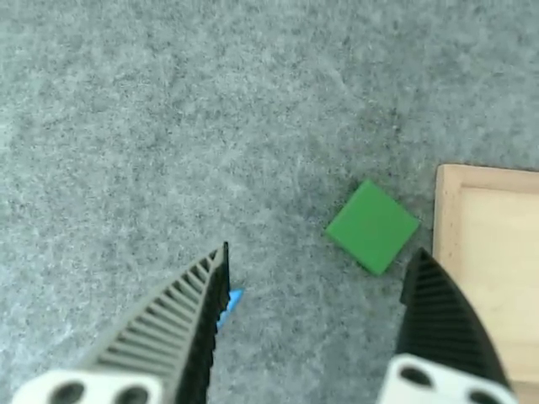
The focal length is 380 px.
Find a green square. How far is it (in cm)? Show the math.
Location: (373, 225)
Endpoints: (343, 205), (399, 250)
Size in the image = √((399 − 343)² + (250 − 205)²) = 72 px
Actual size ≈ 3.4 cm
Distance = focal length × actual size ÷ size in the image = 380 × 3.4 ÷ 72 = 17.9 cm
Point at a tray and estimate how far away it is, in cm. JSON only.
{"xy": [488, 253], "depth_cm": 18.0}
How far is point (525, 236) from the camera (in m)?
0.180
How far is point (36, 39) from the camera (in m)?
0.172
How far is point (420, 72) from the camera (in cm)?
19.2
